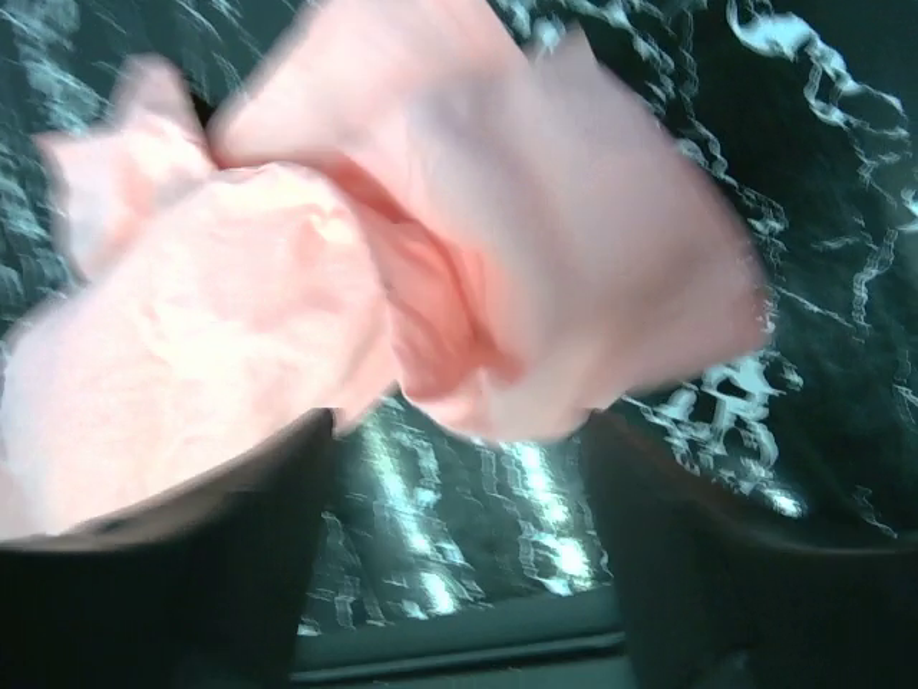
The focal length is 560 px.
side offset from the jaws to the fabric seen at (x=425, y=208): 1.7 cm left
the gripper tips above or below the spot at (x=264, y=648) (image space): above
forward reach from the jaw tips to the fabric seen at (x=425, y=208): 14.5 cm
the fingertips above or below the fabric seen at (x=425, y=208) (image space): below
